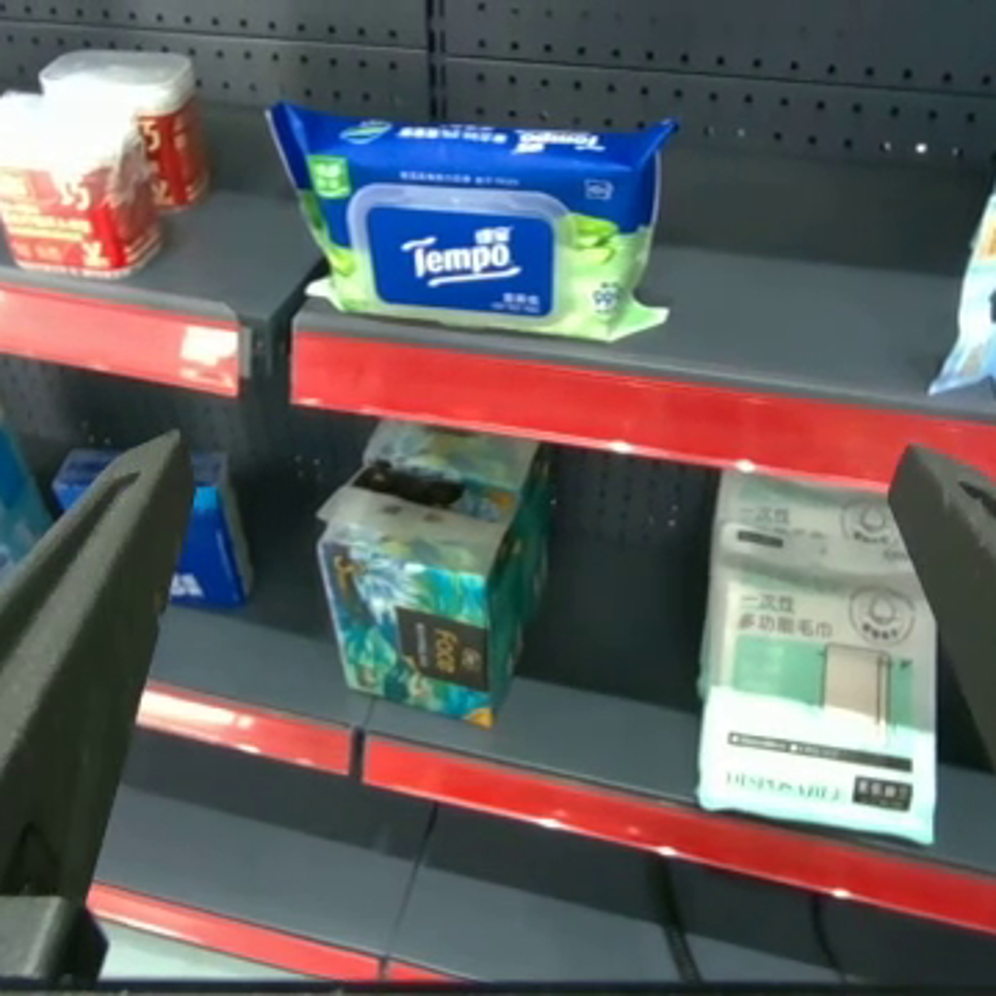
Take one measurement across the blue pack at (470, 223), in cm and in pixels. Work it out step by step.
Physical size ~ 17.5 cm
Edge pixels: (306, 216), (652, 231)
Size in pixels = sqrt((652 - 306)**2 + (231 - 216)**2) = 346 px
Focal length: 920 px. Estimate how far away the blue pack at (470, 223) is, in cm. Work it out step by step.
Distance = focal length * physical size / size in pixels = 920 * 17.5 / 346 = 46.5 cm
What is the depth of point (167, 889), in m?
0.976
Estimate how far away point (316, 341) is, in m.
0.488
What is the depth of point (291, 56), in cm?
67.9
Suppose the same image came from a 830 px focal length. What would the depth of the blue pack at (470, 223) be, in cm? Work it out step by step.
Distance = focal length * physical size / size in pixels = 830 * 17.5 / 346 = 42.0 cm
